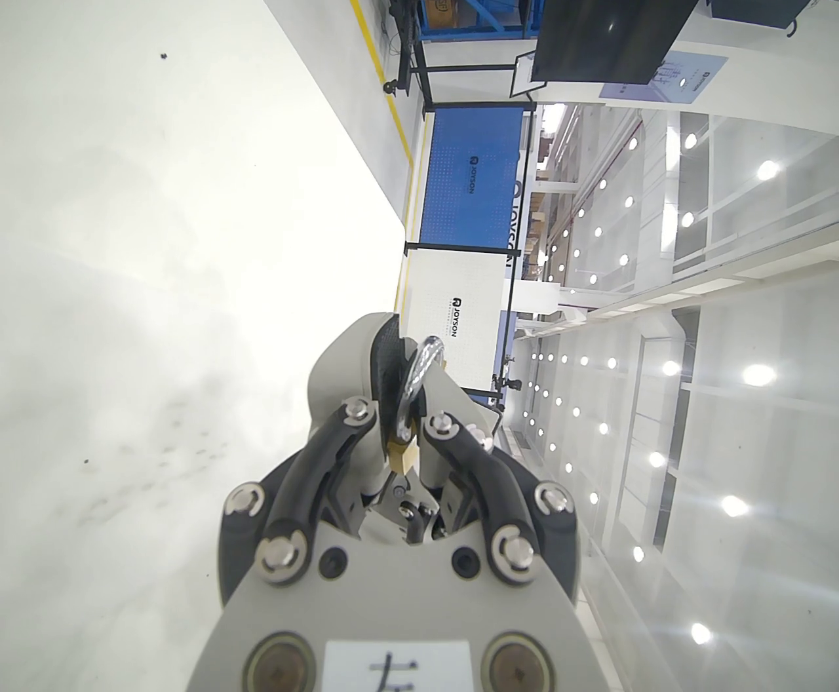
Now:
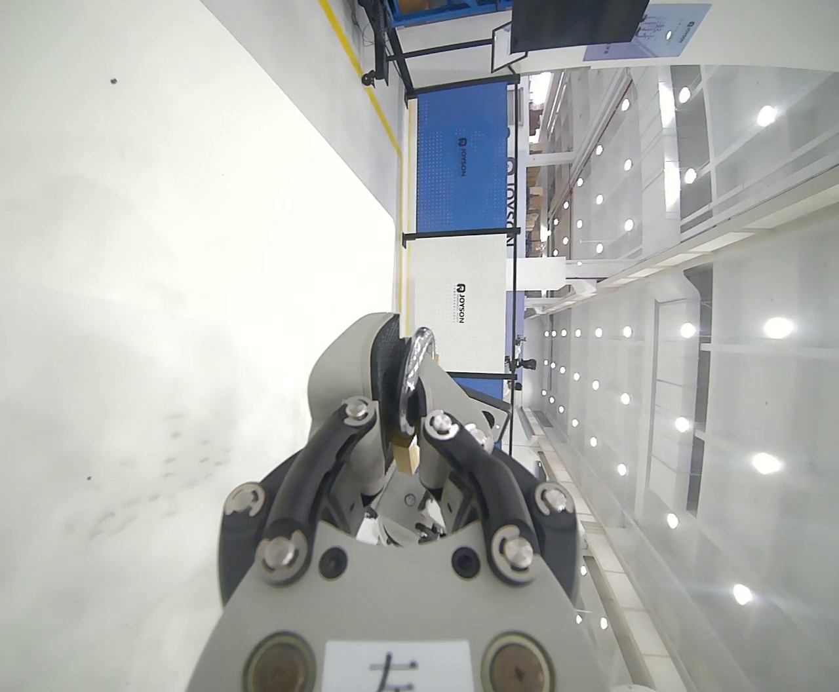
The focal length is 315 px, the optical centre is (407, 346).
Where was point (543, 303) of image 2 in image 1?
[534, 325]
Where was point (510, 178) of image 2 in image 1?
[515, 201]
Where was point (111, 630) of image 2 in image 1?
[88, 622]
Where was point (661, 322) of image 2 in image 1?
[645, 357]
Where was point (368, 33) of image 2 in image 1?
[395, 43]
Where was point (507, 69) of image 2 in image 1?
[525, 96]
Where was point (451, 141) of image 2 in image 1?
[463, 158]
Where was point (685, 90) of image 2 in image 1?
[692, 137]
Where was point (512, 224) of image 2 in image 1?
[513, 246]
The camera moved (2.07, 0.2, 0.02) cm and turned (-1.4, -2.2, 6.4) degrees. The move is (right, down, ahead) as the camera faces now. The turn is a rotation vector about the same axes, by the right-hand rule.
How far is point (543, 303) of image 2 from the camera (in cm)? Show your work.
Match in image 1: (534, 325)
Lens distortion: small
Without the rotation = (534, 325) rotated by (1.4, 2.2, -6.4) degrees = (545, 302)
Disparity in x = 545 - 543 = 2 px, too small to triangulate
Depth by eye ≈ 651.8 cm
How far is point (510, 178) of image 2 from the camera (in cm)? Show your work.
Match in image 1: (515, 201)
Lens distortion: small
Without the rotation = (515, 201) rotated by (1.4, 2.2, -6.4) degrees = (512, 177)
Disparity in x = 512 - 510 = 2 px, too small to triangulate
Depth by eye ≈ 300.4 cm
